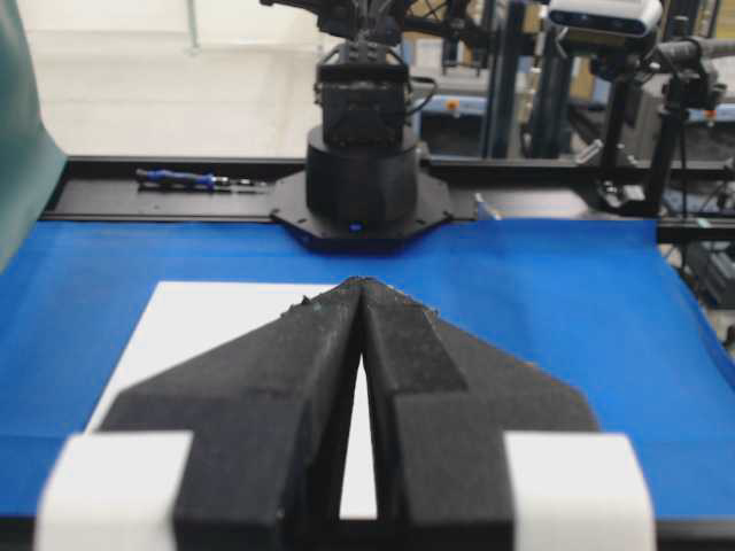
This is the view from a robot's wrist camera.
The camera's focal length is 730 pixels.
For this image, determine the depth of the point at (400, 152).
Options: 0.2m | 0.4m | 0.7m | 1.3m
Answer: 0.7m
What's the camera depth reading for the point at (77, 60)?
Options: 5.6m | 3.7m | 8.5m | 2.4m
Answer: 3.7m
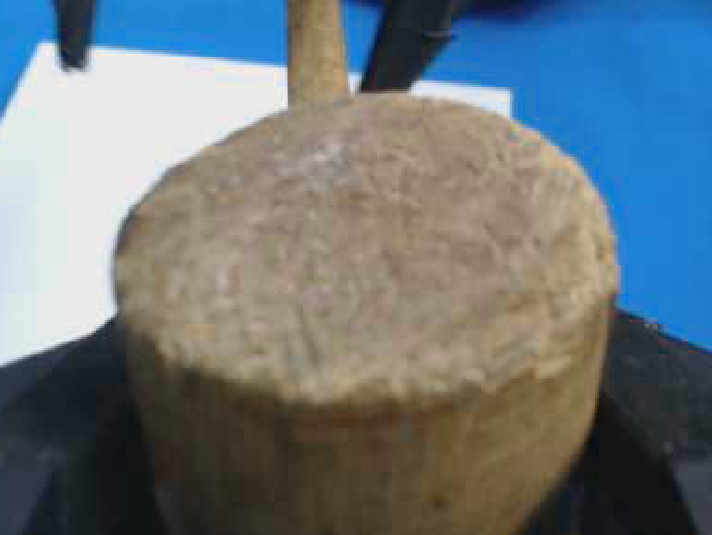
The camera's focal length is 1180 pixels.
For this image, determine the depth of the point at (614, 58). Round it.
Answer: 0.6m.
What's the camera depth reading for the point at (52, 298)?
Options: 0.2m | 0.3m | 0.1m | 0.4m
Answer: 0.4m
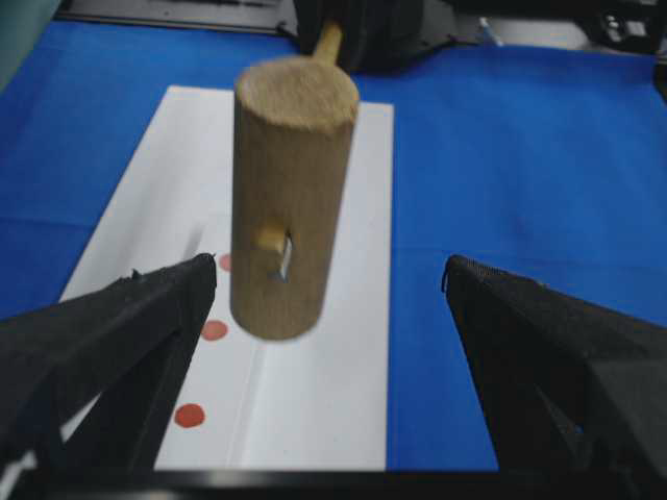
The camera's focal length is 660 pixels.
For this image, determine the depth of the point at (584, 408).
Options: 0.2m | 0.1m
Answer: 0.1m
What's the camera depth reading for the point at (147, 244)?
Options: 1.9m | 0.2m | 1.0m | 0.5m
Answer: 0.5m
